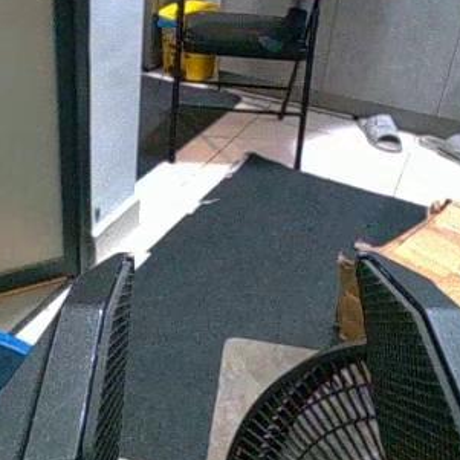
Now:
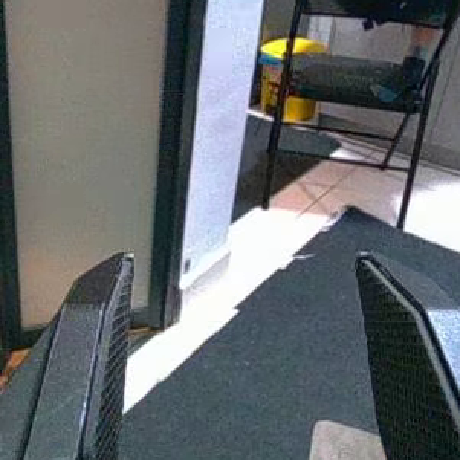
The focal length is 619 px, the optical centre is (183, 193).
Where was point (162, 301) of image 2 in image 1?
[77, 251]
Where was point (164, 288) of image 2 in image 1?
[77, 238]
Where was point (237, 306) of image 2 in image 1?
[149, 249]
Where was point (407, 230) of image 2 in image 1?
[303, 170]
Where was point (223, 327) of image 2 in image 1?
[137, 269]
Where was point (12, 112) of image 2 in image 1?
out of view
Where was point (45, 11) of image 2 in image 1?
out of view
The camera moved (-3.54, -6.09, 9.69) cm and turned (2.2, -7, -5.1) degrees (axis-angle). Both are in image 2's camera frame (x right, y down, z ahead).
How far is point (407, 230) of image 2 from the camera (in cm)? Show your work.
In image 1: (303, 170)
Lens distortion: small
With the camera's turn undone = (303, 170) rotated by (-2.2, 7, 5.1) degrees = (384, 208)
Disparity in x = 384 - 407 = -23 px
Pixels from centre = 384 - 183 = 201 px
Depth = (focal length · move right - pixels from centre · move ahead) / disparity = (619 · (-3.54) - 201 · 9.69) / (-23) = (-2191.26 - 1947.69) / (-23) = -4138.95 / (-23) = 180.0 cm
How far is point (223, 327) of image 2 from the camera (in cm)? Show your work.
In image 1: (137, 269)
Lens distortion: small
With the camera's turn undone = (137, 269) rotated by (-2.2, 7, 5.1) degrees = (205, 292)
Disparity in y = 292 - 327 = -35 px
Pixels from centre = 292 - 193 = 99 px
Depth = (focal length · move down - pixels from centre · move ahead) / disparity = (619 · (-6.09) - 99 · 9.69) / (-35) = (-3769.71 - 959.31) / (-35) = -4729.02 / (-35) = 135.1 cm
